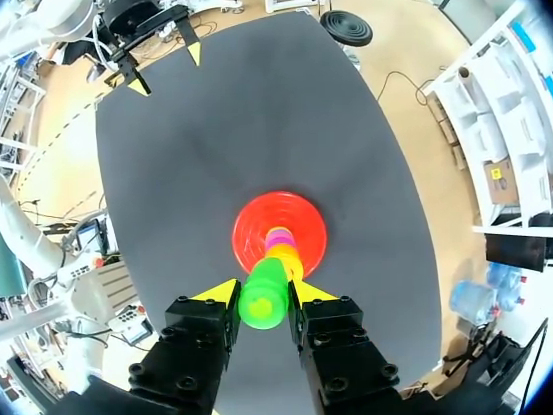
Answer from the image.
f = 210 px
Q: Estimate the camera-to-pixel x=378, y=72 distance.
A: about 1117 millimeters
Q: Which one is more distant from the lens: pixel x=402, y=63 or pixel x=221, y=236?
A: pixel x=402, y=63
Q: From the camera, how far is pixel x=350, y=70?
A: about 393 millimeters
